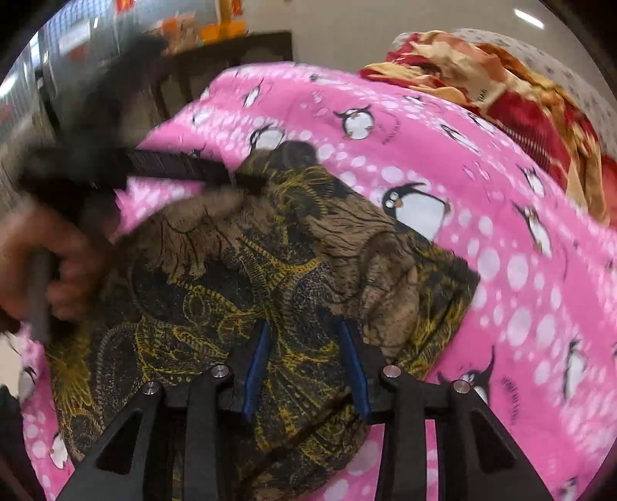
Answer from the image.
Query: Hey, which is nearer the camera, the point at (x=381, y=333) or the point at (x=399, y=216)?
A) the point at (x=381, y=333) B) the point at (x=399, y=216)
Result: A
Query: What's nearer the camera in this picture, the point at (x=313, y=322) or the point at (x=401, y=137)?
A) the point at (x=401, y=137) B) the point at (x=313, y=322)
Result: B
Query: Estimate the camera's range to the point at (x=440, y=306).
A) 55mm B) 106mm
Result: B
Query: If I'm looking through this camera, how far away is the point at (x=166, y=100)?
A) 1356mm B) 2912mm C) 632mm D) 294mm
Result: A
